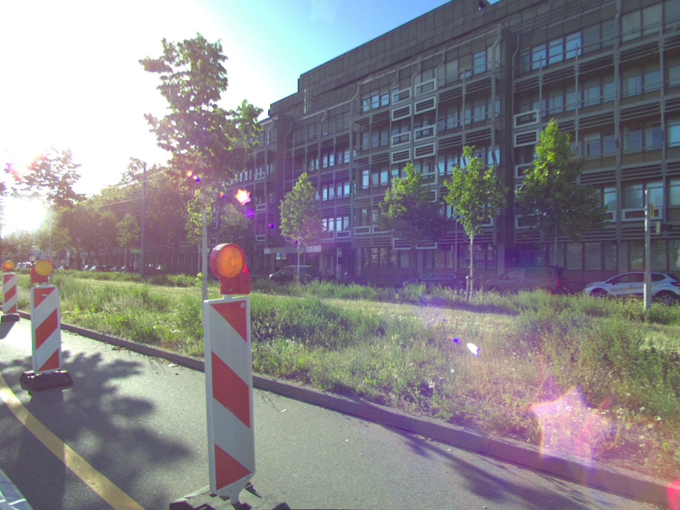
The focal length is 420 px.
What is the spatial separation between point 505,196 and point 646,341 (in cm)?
1182

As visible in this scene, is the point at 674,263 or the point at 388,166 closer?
the point at 674,263

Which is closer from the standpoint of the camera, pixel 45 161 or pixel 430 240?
pixel 45 161

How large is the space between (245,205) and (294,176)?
7951 millimetres

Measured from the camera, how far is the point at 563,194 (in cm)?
2407

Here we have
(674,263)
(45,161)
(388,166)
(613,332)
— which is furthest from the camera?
(388,166)

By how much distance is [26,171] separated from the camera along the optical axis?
13.9 m

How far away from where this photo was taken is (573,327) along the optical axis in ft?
21.2

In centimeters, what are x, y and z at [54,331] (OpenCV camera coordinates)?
(-627, 164, 903)

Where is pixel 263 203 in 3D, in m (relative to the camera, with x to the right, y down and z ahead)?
(-10.08, -6.50, 55.14)

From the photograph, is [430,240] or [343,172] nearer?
[430,240]

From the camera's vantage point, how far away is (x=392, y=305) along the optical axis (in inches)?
576

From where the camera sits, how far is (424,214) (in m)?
30.8

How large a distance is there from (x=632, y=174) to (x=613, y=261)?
612 cm

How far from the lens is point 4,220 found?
21.3m

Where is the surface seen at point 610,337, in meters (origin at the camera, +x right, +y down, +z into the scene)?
(3.64, 1.08, 5.91)

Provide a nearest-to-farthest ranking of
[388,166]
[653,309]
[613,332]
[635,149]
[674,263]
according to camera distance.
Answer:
1. [613,332]
2. [653,309]
3. [674,263]
4. [635,149]
5. [388,166]

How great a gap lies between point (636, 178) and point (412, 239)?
15906 millimetres

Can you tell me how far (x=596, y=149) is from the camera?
3749cm

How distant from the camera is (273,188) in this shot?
55.4m

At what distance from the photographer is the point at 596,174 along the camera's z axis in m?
31.5

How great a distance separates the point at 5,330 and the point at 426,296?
46.8ft

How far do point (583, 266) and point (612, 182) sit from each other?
20.4 ft
